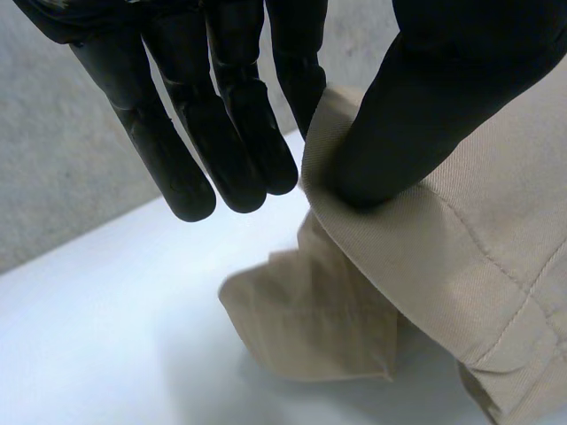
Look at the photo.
Depth to point <13, 123>, please. Measure in inches.
=> 20.1 inches
Give me the range from the camera to point <73, 245>. Measure in inches.
=> 22.4 inches
which one is more distant point <16, 99> or point <119, 153>
=> point <119, 153>
distance from camera to point <72, 300> (inches)?
=> 16.6 inches
How far does point <119, 153> sit from point <13, 123> (inches)?
=> 5.8 inches
what is distance of point <279, 215> to the camera
Measure in inches.
=> 18.4 inches
Where along the depth axis is point <273, 203>, counting from the camera (inches)?
=> 19.7 inches
